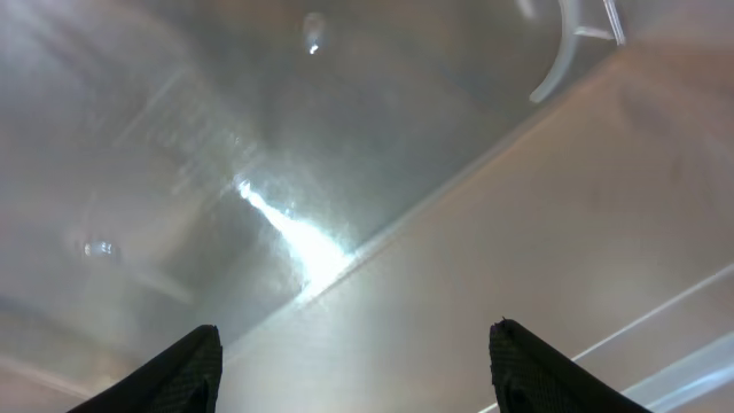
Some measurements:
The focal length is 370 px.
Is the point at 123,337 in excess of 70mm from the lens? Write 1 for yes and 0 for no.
1
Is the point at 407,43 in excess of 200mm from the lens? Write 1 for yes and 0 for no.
0
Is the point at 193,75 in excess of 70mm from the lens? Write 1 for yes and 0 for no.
1
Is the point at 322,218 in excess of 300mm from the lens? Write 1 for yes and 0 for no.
0
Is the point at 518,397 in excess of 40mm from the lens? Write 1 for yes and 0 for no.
1
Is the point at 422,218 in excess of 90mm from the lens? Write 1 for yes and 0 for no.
1
